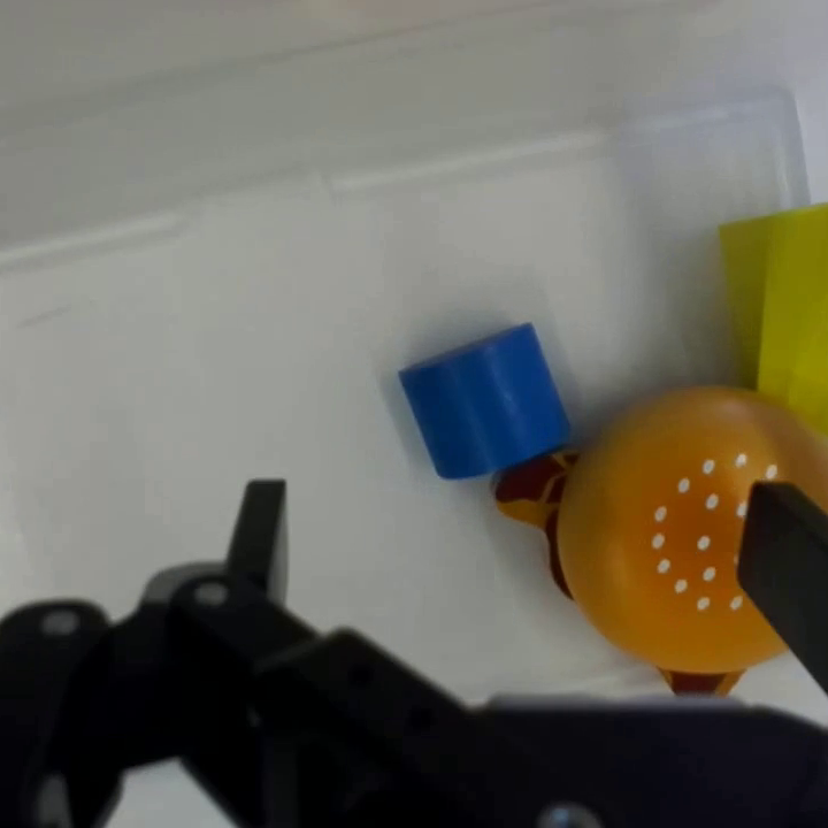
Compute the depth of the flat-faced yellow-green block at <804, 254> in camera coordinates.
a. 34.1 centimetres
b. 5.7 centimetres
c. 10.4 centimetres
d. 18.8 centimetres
d. 18.8 centimetres
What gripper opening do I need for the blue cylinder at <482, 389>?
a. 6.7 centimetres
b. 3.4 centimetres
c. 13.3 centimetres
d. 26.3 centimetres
b. 3.4 centimetres
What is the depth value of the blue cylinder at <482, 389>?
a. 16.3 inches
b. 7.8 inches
b. 7.8 inches
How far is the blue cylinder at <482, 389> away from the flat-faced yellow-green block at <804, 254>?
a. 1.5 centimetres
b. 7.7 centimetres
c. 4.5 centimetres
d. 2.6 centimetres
b. 7.7 centimetres
